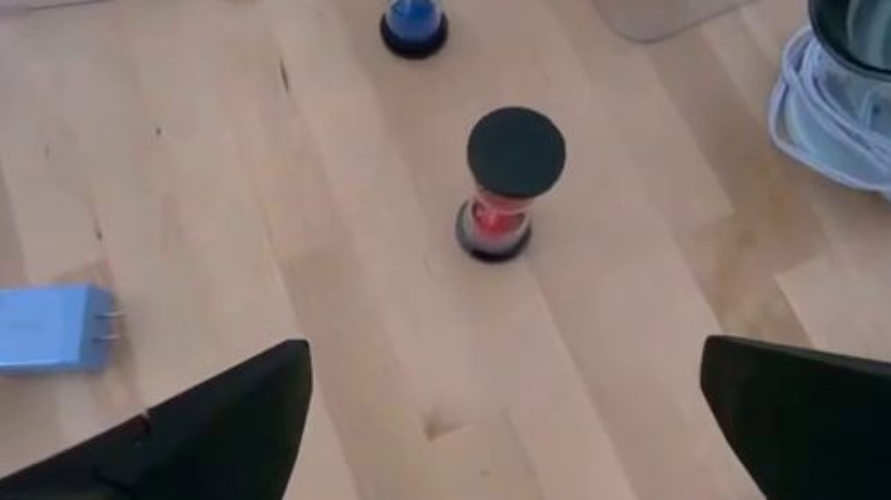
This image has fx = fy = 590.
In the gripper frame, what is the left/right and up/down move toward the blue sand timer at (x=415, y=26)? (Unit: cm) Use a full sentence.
To point right at the blue sand timer at (x=415, y=26), I need to shift 4.0 centimetres to the left and 6.8 centimetres up.
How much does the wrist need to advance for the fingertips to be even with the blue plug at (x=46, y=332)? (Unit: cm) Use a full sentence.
The along-axis distance from the fingertips to the blue plug at (x=46, y=332) works out to 18.4 centimetres.
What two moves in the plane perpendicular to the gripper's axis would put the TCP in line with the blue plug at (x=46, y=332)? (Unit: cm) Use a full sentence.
To line the gripper up with the blue plug at (x=46, y=332) in its own frame, it should move 23.2 centimetres to the left and 8.7 centimetres down.
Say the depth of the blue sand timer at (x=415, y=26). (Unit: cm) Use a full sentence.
In this image, the depth of the blue sand timer at (x=415, y=26) is roughly 38.6 centimetres.
